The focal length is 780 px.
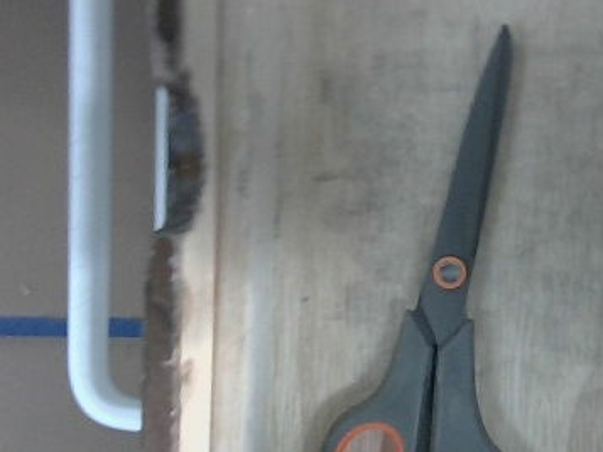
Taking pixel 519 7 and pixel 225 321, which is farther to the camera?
pixel 519 7

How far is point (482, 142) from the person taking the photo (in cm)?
26.0

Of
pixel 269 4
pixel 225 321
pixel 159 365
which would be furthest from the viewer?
pixel 269 4

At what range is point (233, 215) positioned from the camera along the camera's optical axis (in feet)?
0.772

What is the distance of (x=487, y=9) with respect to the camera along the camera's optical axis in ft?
0.879

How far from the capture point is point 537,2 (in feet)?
0.871

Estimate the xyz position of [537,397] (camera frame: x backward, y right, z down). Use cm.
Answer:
(-25.8, 8.0, 5.8)

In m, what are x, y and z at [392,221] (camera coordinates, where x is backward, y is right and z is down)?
(-0.268, 0.031, -0.001)

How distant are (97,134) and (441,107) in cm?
11.3

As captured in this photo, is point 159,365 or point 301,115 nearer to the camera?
point 159,365

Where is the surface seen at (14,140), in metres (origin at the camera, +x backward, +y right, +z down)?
(-0.400, -0.142, -0.042)

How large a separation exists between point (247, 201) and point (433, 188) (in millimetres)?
67

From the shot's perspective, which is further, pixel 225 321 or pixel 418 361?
pixel 418 361

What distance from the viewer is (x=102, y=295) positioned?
0.248m

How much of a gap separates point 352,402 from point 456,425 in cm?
3.7

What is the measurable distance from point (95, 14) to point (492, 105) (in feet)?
0.420

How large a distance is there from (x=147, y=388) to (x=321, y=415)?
0.257 ft

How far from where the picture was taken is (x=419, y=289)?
266 mm

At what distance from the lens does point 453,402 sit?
0.840ft

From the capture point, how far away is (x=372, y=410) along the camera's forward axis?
26.1 cm

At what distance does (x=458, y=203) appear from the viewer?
26.0 centimetres

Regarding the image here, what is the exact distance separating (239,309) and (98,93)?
0.260 ft

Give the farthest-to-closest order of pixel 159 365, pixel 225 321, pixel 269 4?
pixel 269 4 → pixel 225 321 → pixel 159 365
